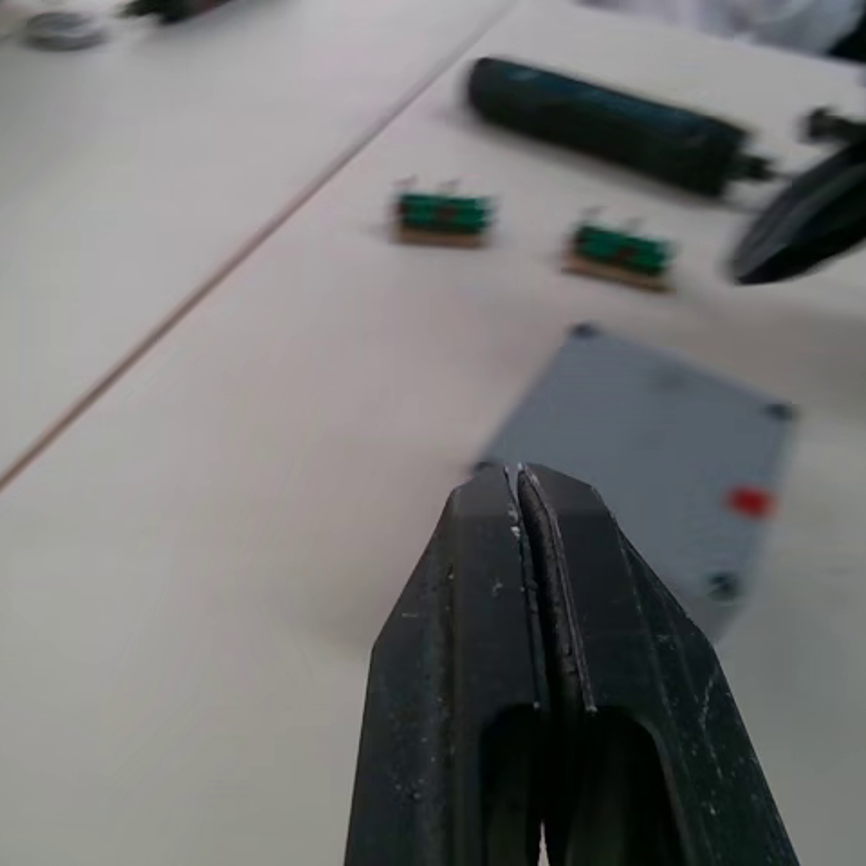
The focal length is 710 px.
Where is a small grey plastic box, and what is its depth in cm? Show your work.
Position in the image: (681, 446)
Edge pixels: (547, 372), (764, 531)
Size in the image = √((764 − 547)² + (531 − 372)²) = 269 px
Real size ≈ 7.1 cm
Depth = focal length × real size ÷ size in the image = 710 × 7.1 ÷ 269 = 18.7 cm
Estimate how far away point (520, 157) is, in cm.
40.4
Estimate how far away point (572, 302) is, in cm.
31.9
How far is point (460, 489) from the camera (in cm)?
8.4
